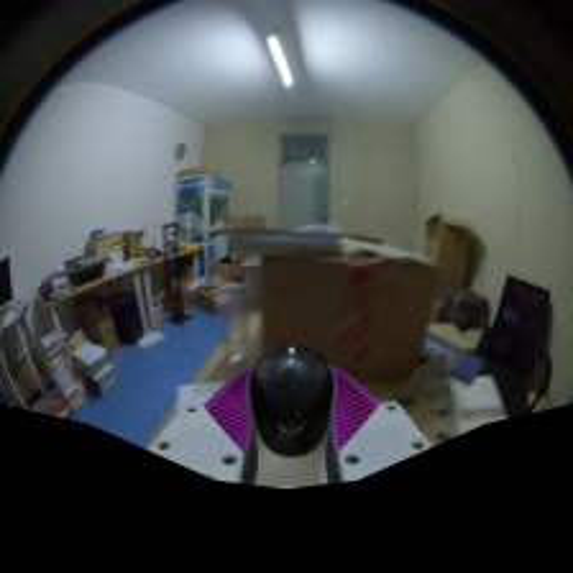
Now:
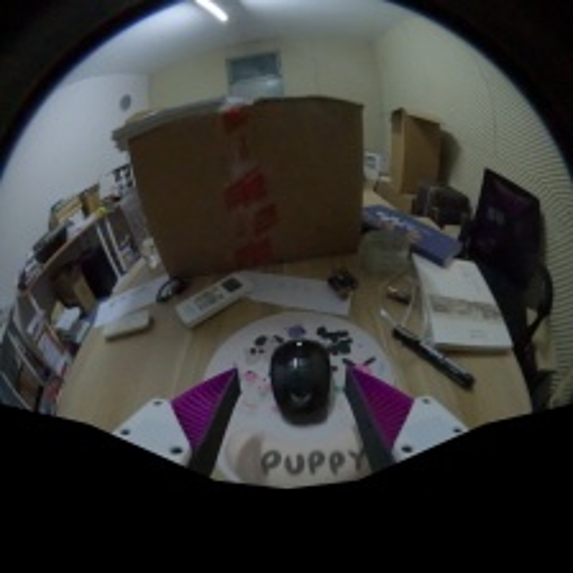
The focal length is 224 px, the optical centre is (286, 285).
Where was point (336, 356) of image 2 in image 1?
hidden
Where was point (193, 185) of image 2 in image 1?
[314, 320]
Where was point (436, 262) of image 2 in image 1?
[465, 380]
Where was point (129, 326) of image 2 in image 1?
hidden
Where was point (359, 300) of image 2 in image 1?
[416, 415]
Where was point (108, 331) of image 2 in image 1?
hidden
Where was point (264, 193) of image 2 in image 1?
[365, 336]
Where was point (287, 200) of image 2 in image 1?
[379, 342]
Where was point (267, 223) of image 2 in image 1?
[360, 357]
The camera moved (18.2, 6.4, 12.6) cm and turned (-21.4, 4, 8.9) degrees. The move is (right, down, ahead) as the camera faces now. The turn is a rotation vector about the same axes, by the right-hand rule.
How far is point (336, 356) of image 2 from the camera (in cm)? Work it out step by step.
Match in image 1: hidden, so can't triangulate
Estimated depth ≈ 26.8 cm
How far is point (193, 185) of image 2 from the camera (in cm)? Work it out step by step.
Match in image 1: (314, 320)
Lens distortion: too large to triangulate
Estimated depth ≈ 33.0 cm
